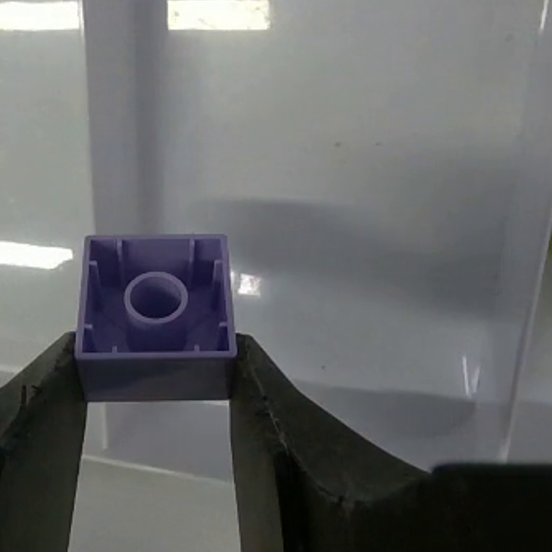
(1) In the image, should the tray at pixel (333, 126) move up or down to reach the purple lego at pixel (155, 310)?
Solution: Down
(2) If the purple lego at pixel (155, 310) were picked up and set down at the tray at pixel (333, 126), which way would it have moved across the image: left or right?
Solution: Right
